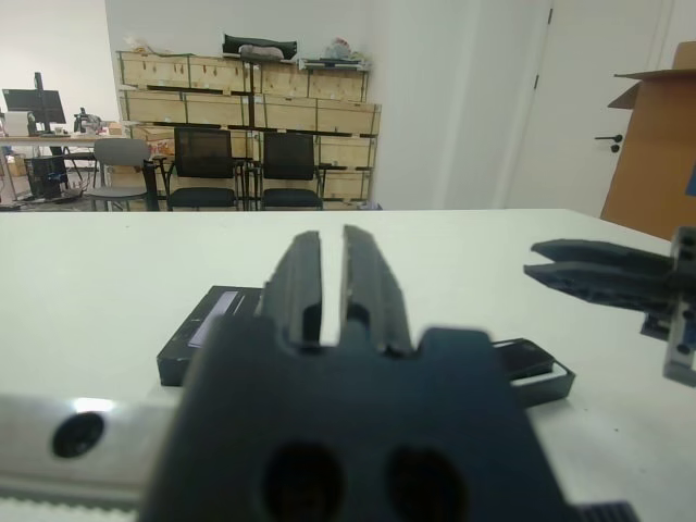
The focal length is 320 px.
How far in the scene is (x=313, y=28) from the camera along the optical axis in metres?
2.628

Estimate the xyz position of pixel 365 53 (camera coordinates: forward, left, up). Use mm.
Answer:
(2723, -316, 1774)

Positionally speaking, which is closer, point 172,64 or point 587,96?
point 587,96

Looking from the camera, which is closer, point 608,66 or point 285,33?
point 608,66

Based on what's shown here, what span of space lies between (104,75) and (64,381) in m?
3.819

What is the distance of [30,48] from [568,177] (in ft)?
15.254

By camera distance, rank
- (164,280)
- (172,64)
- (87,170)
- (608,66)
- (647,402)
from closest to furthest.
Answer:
1. (647,402)
2. (164,280)
3. (608,66)
4. (172,64)
5. (87,170)

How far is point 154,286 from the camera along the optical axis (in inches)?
14.29

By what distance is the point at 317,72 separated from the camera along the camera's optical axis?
263.0 cm

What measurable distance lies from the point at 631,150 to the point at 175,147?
112.36 inches

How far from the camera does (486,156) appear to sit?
2641mm

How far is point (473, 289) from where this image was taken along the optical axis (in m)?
0.390

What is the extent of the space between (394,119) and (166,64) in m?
1.794

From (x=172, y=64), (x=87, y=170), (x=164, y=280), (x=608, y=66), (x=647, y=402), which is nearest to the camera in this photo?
(x=647, y=402)

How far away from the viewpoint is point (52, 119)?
2910mm

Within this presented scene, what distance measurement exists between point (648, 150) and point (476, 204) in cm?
119.4

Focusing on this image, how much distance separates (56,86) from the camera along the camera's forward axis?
2.949 m

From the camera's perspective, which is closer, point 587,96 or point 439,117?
point 587,96

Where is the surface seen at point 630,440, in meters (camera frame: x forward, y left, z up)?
(0.197, -0.191, -0.114)

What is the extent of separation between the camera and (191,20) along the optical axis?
2.476 metres

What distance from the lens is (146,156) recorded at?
211.0 cm

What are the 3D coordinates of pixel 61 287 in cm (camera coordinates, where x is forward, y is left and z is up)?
(35.1, 29.4, -2.8)

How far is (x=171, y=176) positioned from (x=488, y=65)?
2526mm
